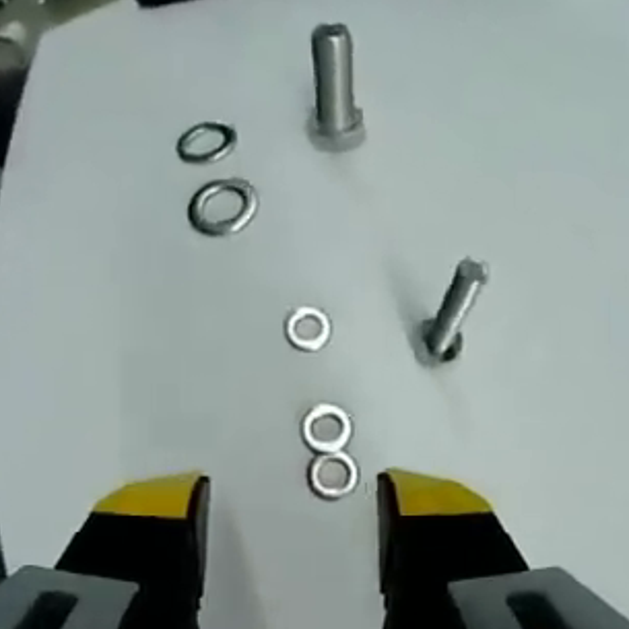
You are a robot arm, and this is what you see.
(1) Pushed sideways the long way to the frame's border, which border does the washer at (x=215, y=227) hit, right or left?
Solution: right
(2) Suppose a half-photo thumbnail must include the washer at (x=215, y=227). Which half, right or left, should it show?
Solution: left
